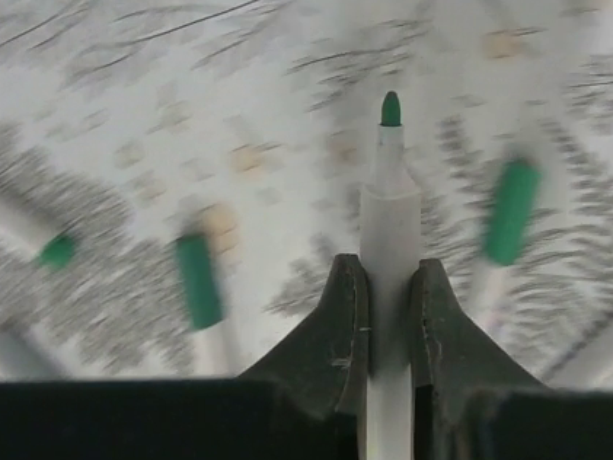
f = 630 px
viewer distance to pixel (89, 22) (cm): 21.1
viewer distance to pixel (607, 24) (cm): 16.8
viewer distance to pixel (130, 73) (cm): 21.2
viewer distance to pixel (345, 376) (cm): 8.2
